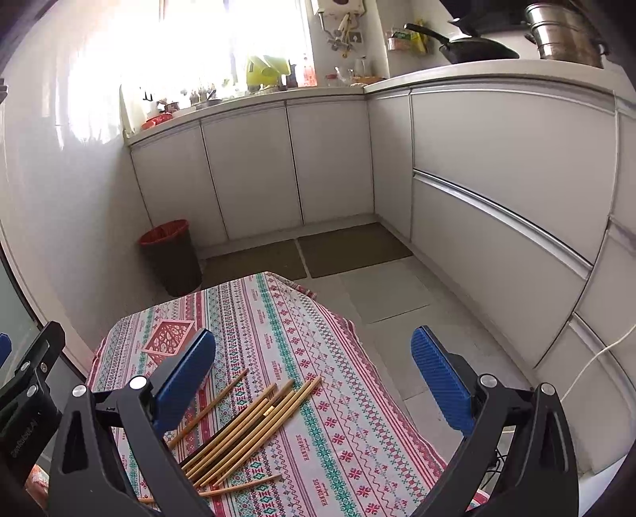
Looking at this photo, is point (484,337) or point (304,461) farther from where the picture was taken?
point (484,337)
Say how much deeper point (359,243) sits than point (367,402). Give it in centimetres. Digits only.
91.7
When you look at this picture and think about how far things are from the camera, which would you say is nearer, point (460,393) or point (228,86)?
point (460,393)
